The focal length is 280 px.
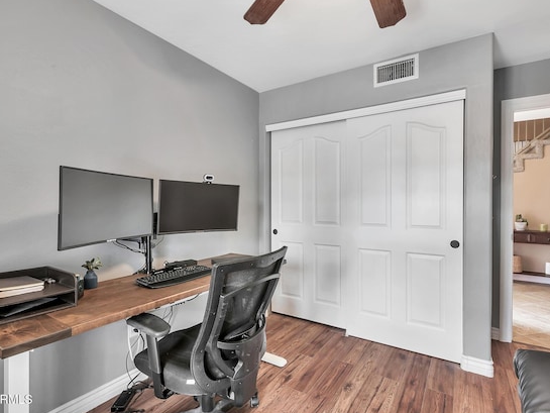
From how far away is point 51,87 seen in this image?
1612 millimetres

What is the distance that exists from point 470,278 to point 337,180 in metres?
1.35

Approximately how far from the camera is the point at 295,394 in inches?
73.6

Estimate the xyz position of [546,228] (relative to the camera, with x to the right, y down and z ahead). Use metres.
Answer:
(4.22, 0.34, 4.31)

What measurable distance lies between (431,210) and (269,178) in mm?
1658

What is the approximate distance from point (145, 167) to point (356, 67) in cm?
202

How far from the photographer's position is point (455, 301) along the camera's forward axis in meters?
2.18

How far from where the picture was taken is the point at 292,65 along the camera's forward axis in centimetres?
258

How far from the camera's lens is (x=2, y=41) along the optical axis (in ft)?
4.72

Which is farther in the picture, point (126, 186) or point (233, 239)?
point (233, 239)

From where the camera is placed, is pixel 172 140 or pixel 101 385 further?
pixel 172 140

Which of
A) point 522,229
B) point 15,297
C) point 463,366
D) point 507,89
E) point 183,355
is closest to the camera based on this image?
point 15,297

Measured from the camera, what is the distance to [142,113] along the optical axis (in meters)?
2.04

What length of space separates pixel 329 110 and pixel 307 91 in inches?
13.6

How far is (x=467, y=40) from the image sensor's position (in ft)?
6.85

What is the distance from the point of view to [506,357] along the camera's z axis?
2.26 metres

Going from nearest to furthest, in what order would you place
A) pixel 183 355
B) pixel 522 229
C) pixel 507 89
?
pixel 183 355, pixel 507 89, pixel 522 229

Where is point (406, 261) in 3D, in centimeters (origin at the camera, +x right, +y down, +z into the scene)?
(111, 46, 239)

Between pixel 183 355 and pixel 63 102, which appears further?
pixel 63 102

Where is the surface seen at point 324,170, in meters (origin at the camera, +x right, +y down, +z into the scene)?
(0.50, -0.37, 2.86)

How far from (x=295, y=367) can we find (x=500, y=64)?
10.2 feet

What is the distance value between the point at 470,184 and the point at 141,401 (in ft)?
8.87

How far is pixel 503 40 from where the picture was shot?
209cm
